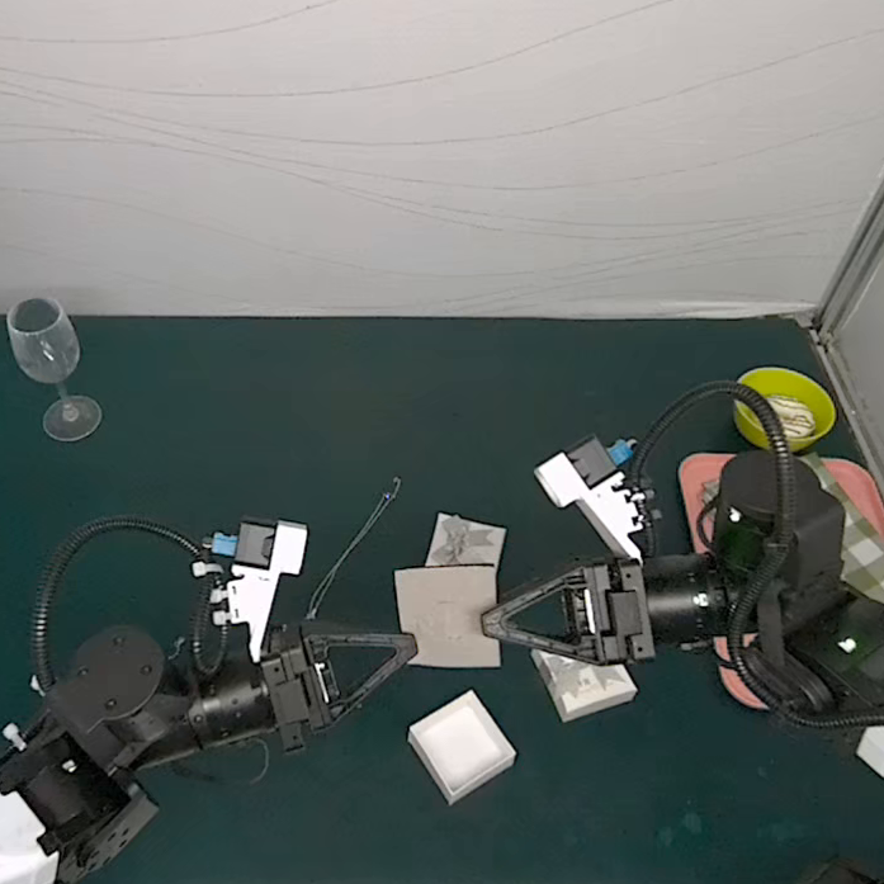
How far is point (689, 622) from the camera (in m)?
0.598
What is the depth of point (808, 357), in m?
1.218
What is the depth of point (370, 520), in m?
1.042
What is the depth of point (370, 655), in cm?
63.2
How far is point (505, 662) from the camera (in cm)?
62.4
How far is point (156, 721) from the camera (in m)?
0.556
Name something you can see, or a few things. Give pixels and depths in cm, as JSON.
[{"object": "silver chain necklace", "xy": [341, 561], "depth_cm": 101.2}, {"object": "clear wine glass", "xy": [42, 332], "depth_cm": 98.8}]
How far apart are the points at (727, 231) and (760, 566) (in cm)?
70.5
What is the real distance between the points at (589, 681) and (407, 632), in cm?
34.1
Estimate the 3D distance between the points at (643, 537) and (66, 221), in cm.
82.1
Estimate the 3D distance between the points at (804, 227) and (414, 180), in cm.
50.3
